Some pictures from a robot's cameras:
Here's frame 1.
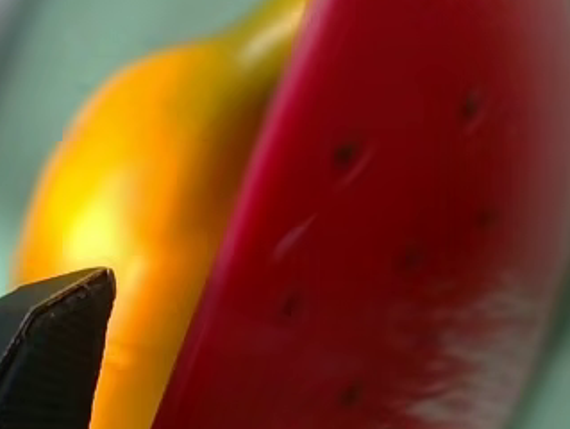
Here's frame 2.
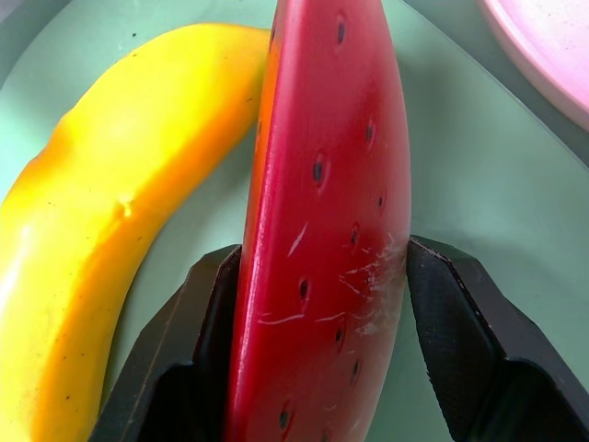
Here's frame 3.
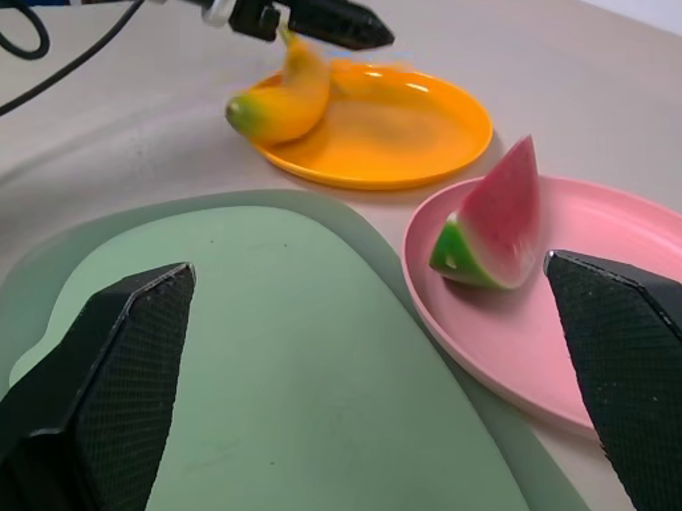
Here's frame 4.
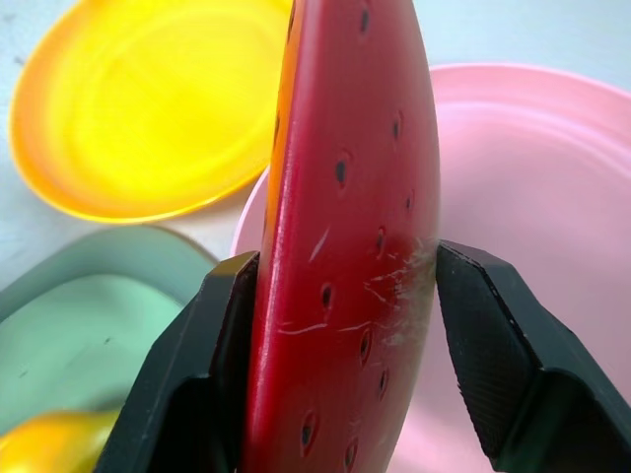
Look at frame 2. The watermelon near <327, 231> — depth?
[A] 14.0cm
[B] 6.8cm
[B] 6.8cm
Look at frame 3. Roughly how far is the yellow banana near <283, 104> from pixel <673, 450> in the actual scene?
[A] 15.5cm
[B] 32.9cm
[B] 32.9cm
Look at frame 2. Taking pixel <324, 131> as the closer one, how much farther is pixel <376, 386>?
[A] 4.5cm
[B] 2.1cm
[B] 2.1cm
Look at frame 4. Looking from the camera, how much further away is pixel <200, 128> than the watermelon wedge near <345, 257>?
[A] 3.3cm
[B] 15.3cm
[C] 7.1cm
[B] 15.3cm
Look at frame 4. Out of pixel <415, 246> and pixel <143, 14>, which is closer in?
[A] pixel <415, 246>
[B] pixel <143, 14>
[A] pixel <415, 246>
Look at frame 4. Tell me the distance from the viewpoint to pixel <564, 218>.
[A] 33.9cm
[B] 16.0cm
[B] 16.0cm
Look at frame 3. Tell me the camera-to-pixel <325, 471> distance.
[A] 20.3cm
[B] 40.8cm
[A] 20.3cm
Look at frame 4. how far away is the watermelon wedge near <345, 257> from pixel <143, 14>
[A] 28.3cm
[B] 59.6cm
[A] 28.3cm
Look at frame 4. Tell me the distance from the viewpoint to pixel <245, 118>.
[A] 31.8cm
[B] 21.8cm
[B] 21.8cm
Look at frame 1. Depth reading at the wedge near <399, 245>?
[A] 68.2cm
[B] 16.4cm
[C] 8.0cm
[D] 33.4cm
[C] 8.0cm
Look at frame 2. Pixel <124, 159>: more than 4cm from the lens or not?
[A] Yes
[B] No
[A] Yes
